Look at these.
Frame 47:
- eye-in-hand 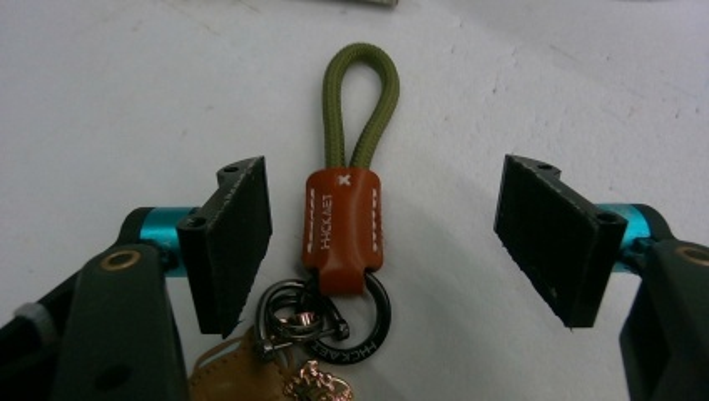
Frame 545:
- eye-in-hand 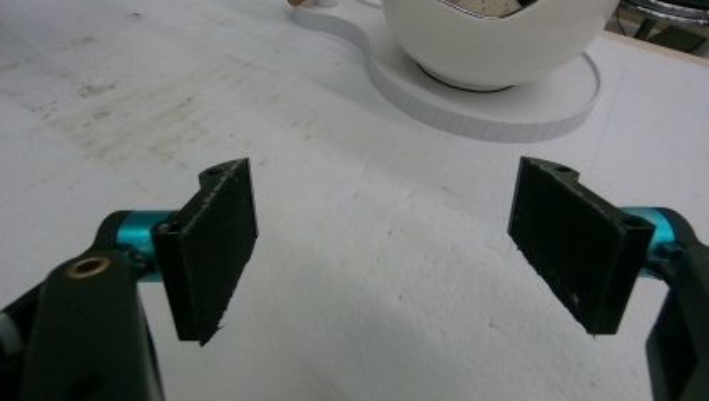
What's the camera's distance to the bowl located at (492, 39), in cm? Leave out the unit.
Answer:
18.5
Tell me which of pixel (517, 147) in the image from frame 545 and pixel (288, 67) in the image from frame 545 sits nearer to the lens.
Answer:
pixel (517, 147) in the image from frame 545
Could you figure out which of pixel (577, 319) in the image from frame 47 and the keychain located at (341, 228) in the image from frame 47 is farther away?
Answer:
keychain located at (341, 228) in the image from frame 47
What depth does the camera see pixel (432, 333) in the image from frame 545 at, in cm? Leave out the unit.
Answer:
14.3
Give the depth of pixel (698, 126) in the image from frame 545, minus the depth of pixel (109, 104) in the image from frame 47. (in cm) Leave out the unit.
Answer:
10.9
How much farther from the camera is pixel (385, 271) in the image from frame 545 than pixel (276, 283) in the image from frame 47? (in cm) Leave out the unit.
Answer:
5.2
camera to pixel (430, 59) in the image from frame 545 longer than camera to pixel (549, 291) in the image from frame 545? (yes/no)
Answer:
Yes
